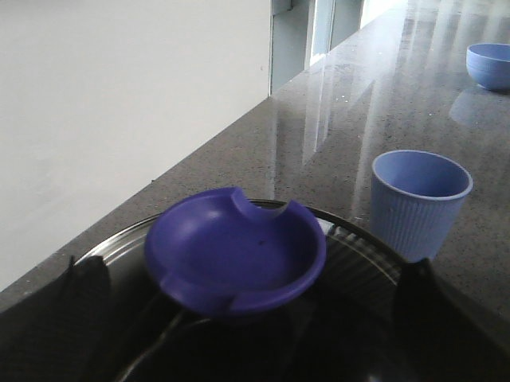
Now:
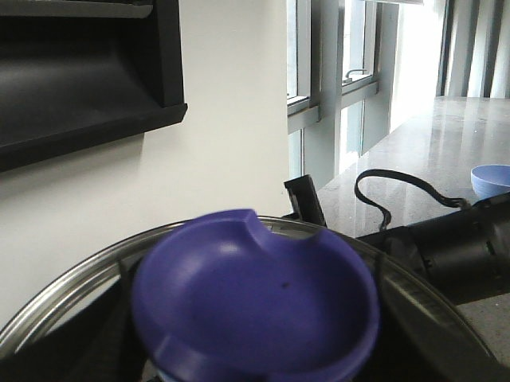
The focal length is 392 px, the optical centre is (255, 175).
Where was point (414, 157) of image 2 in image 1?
[396, 44]
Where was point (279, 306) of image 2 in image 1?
moved
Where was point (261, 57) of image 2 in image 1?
out of view
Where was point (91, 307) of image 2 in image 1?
on the gripper
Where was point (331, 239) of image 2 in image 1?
on the gripper
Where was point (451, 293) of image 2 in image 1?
moved
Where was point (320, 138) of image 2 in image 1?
[290, 30]
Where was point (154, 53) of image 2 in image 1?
out of view
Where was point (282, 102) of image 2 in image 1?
out of view
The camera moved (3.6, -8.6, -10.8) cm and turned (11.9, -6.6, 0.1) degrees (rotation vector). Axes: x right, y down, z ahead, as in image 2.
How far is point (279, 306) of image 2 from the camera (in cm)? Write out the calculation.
Match in image 1: it moved, so can't triangulate
Estimated depth ≈ 8.7 cm
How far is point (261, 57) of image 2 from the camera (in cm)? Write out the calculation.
Match in image 1: out of view, so can't triangulate
Estimated depth ≈ 69.8 cm
